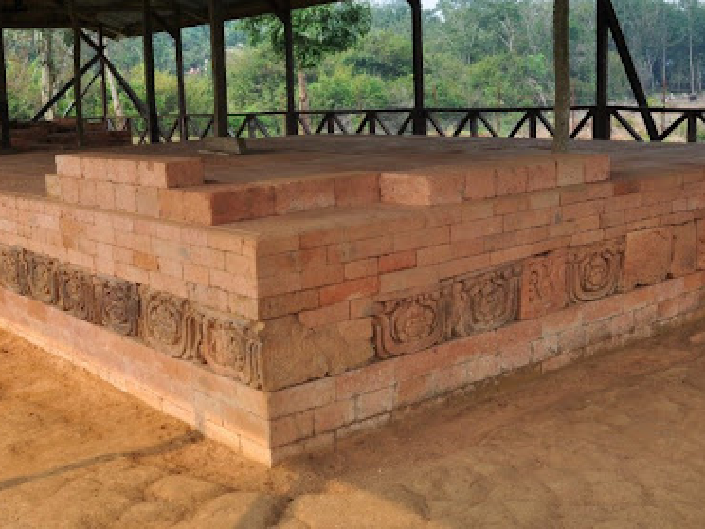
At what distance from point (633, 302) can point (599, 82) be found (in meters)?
5.67

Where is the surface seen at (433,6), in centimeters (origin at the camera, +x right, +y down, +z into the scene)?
(660, -2130, 7174)

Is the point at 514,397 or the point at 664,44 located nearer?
the point at 514,397

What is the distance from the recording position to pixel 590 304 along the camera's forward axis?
605 cm

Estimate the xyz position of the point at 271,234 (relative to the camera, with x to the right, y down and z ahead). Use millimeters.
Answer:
(-408, -153, 4339)

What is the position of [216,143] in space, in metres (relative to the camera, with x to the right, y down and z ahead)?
(-1.34, -1.20, 8.44)

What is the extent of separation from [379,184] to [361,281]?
1.00 meters

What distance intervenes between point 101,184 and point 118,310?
906mm

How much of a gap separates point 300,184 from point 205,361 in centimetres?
119

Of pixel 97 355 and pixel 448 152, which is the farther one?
pixel 448 152

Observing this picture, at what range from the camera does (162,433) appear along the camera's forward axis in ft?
16.2

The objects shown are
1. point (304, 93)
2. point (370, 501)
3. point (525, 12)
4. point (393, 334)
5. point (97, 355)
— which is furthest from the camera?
point (525, 12)

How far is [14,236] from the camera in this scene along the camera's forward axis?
261 inches

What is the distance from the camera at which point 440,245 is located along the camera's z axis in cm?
505

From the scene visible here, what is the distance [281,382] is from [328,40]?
70.0 ft

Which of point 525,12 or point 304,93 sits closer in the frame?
point 304,93

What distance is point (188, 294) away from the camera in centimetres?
483

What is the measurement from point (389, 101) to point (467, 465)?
40117mm

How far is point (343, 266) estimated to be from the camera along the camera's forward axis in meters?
4.60

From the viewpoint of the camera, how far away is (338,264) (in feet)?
15.0

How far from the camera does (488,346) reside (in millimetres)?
5377

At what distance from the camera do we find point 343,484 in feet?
13.9

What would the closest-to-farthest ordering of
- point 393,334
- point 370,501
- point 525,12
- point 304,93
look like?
point 370,501 < point 393,334 < point 304,93 < point 525,12
